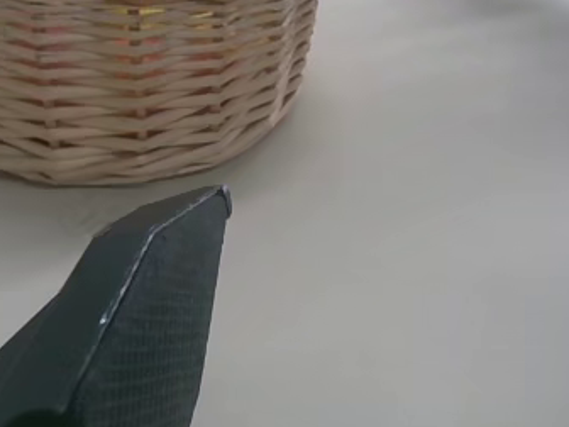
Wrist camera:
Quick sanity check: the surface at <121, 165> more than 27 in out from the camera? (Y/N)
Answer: N
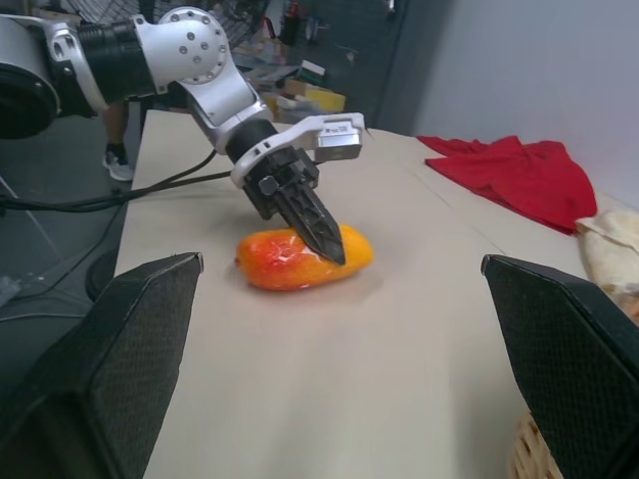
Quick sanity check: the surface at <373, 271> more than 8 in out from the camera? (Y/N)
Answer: Y
